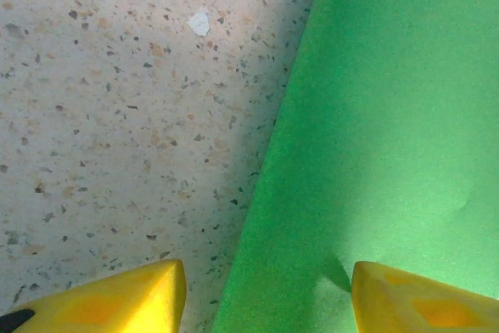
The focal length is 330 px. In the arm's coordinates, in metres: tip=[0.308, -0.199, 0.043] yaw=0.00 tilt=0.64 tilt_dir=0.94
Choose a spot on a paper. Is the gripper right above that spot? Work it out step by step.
Paper: pixel (399, 149)
Where the gripper would land: (267, 279)
Gap right in the picture ≈ 0.040 m
Gap up in the picture ≈ 0.037 m
Picture right, in the arm's axes = (cos(yaw), sin(yaw)) = (cos(0.00), sin(0.00)) = (1.000, 0.000)
Picture up, in the arm's axes = (-sin(yaw), cos(yaw)) = (0.000, 1.000)
Move = gap right × picture right + gap up × picture up = 0.040 × (1.000, 0.000) + 0.037 × (0.000, 1.000) = (0.040, 0.037) m
Target = tip + move = (0.308, -0.199) + (0.040, 0.037) = (0.348, -0.162) m
Length of the move = √(0.040² + 0.037²) = 0.054 m
Lined up (within 0.02 m)? 0.054 ≥ 0.02, so no
